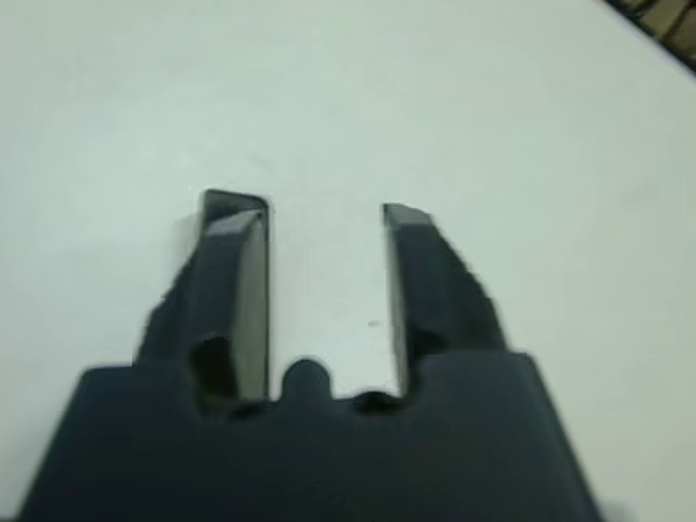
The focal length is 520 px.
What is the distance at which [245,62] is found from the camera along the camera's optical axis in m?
0.269

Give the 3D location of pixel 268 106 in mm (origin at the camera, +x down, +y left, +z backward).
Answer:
(-78, 40, -259)

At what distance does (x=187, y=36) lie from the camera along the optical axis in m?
0.263

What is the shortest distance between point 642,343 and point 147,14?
29.9cm

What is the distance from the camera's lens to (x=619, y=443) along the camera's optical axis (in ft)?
0.759

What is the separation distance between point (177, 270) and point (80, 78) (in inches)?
4.14

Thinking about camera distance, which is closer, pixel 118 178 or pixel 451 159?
pixel 118 178

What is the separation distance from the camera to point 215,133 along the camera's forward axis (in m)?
0.238

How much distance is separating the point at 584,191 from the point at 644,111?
0.126 m

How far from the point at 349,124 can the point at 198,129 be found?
80mm

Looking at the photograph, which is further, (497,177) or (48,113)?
(497,177)

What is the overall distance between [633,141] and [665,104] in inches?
2.92

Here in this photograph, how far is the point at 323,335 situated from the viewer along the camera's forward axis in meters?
0.206

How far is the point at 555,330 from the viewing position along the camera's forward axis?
0.251m

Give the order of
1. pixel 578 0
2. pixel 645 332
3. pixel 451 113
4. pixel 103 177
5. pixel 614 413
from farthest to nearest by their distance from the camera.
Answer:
pixel 578 0
pixel 451 113
pixel 645 332
pixel 614 413
pixel 103 177

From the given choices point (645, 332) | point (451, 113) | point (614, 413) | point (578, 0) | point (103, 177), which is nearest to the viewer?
point (103, 177)

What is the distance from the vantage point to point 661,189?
343mm

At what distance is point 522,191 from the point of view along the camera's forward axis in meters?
0.294

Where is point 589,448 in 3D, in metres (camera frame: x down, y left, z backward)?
(0.077, -0.099, -0.224)

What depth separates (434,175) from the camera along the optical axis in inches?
10.89

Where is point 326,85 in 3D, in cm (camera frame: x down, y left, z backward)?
(-9.6, 1.2, -28.2)

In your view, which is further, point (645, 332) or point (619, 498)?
point (645, 332)

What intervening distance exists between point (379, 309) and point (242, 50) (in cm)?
15.9
